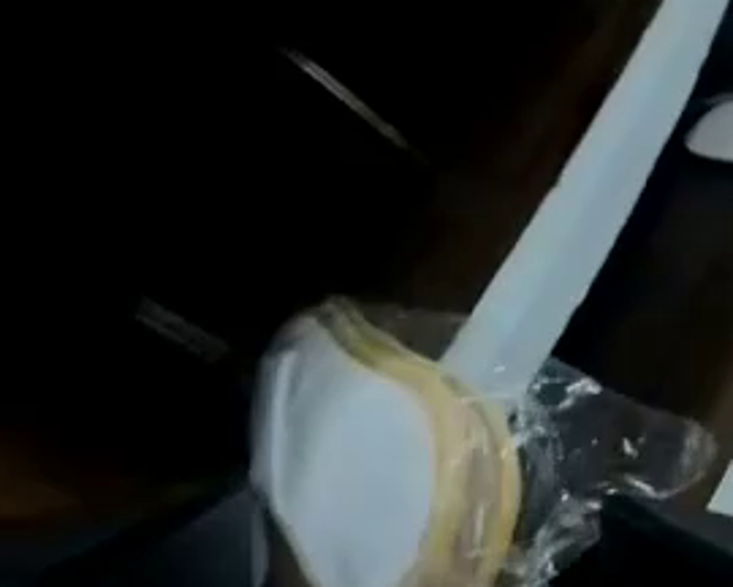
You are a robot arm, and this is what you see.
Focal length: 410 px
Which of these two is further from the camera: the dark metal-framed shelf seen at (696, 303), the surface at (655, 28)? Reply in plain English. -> The dark metal-framed shelf seen at (696, 303) is further away.
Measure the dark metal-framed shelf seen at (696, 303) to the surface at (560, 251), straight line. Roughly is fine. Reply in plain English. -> The distance is about 327 millimetres.
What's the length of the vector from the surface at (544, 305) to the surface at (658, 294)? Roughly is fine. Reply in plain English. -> Straight line: 353 millimetres.
